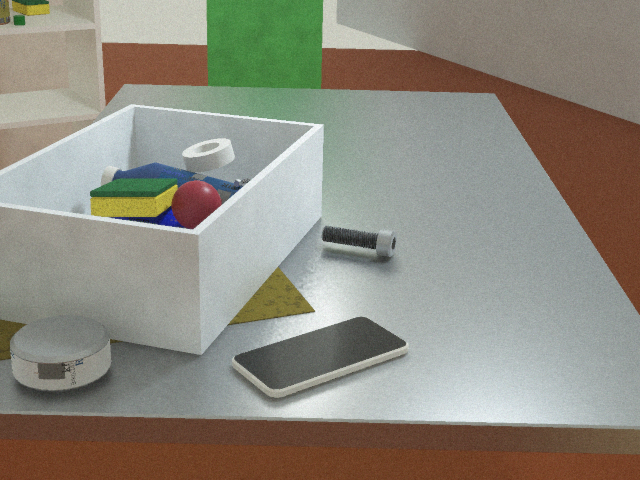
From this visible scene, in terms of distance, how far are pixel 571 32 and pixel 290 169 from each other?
139.83 inches

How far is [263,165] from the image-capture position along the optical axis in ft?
4.005

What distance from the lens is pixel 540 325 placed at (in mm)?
970

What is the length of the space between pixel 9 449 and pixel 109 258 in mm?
1083

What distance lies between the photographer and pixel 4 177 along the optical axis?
0.991 metres

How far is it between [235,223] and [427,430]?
0.906 ft

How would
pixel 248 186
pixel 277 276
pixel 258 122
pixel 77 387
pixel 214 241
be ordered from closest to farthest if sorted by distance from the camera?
pixel 77 387 < pixel 214 241 < pixel 248 186 < pixel 277 276 < pixel 258 122

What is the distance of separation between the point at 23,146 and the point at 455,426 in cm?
264.3

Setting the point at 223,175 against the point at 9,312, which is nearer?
the point at 9,312

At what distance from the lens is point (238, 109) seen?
1.712 m

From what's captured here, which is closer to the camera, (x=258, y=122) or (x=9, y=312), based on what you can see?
(x=9, y=312)

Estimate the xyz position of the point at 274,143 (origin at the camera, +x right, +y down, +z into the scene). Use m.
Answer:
(-0.057, -0.120, 1.205)

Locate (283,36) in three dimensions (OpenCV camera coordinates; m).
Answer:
(-0.122, -0.678, 3.234)

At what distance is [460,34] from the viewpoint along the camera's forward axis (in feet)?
16.536

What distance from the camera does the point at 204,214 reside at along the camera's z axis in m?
0.982

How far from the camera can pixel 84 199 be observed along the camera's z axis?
1.154 m

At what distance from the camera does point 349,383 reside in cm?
85.8
